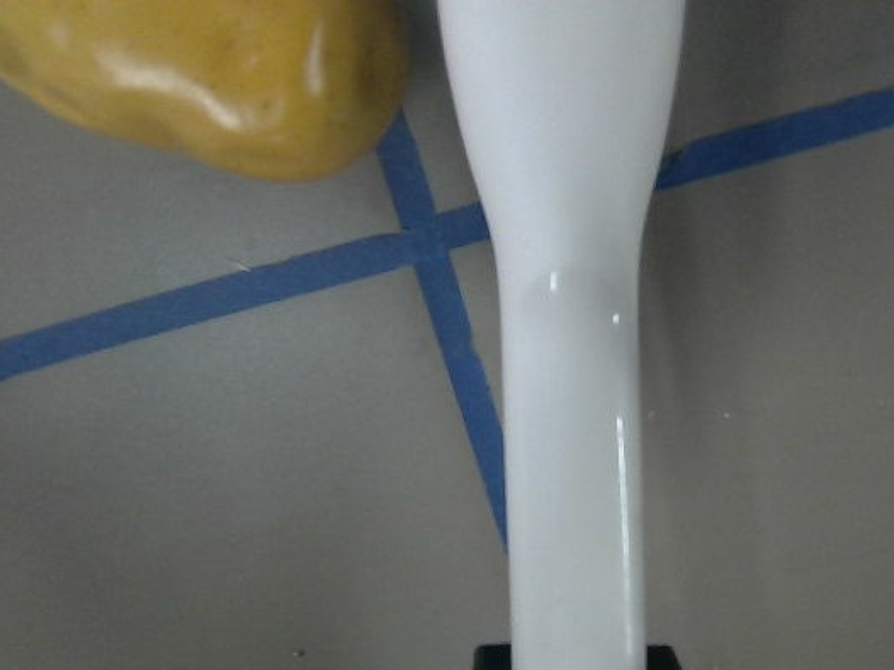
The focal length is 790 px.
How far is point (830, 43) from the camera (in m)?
0.191
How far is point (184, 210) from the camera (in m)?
0.193
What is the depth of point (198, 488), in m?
0.227
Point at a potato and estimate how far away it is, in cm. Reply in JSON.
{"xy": [208, 77], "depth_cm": 13.7}
